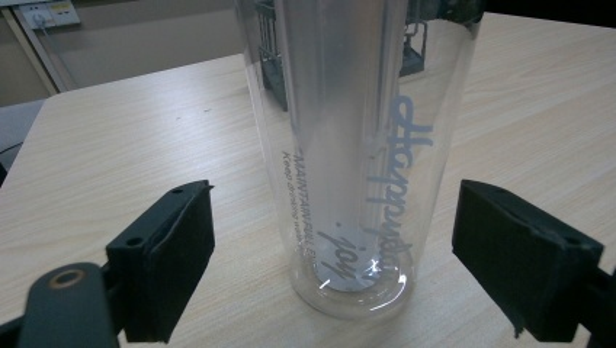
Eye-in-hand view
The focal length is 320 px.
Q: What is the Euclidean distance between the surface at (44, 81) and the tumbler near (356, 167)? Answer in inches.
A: Just about 68.3 in.
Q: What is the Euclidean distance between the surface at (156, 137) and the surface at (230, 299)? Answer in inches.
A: Just about 8.6 in.
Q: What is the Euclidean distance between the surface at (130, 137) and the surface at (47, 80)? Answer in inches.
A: Just about 56.2 in.
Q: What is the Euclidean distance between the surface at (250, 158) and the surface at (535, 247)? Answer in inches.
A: Just about 9.1 in.
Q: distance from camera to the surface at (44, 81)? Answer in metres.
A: 1.340 m, roughly.
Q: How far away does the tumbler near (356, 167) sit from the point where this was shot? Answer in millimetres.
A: It's roughly 100 mm from the lens.
